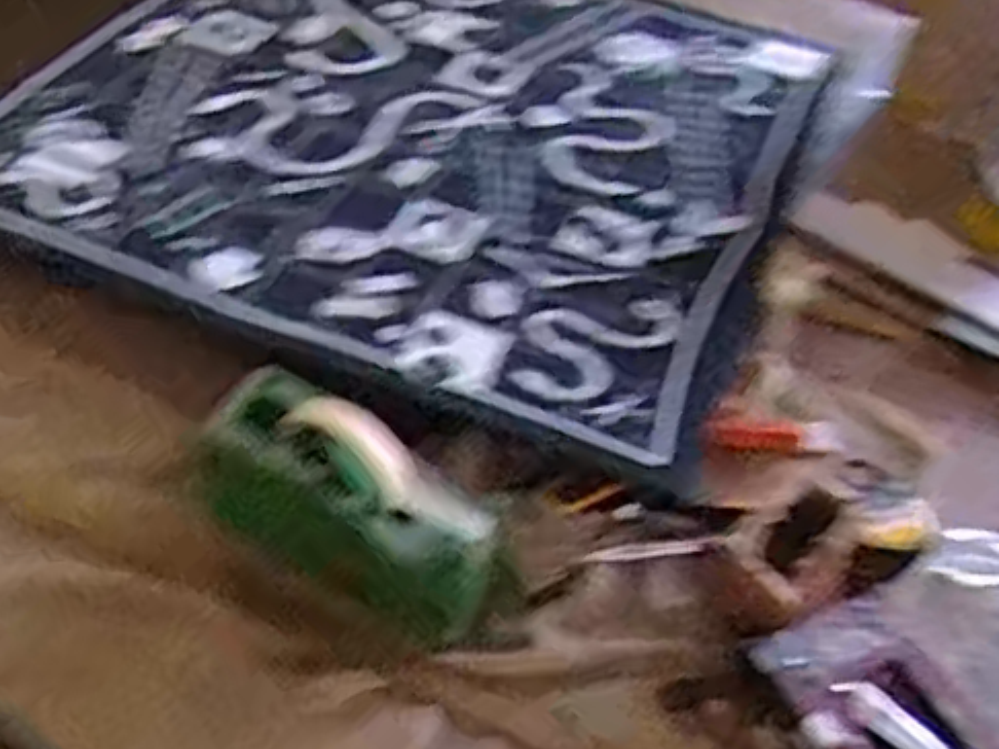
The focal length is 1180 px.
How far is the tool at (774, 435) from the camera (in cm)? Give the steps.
Opposite edges: (707, 433), (840, 442)
Physical size parallel to the image plane ≈ 10.2 cm
Size in pixels = sqrt((840 - 707)^2 + (442 - 433)^2) = 133 px
Distance = focal length * physical size / size in pixels = 1180 * 10.2 / 133 = 90.5 cm
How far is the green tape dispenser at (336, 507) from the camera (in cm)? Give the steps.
Opposite edges: (206, 418), (511, 598)
Physical size parallel to the image plane ≈ 22.8 cm
Size in pixels = sqrt((511 - 206)^2 + (598 - 418)^2) = 354 px
Distance = focal length * physical size / size in pixels = 1180 * 22.8 / 354 = 76.0 cm
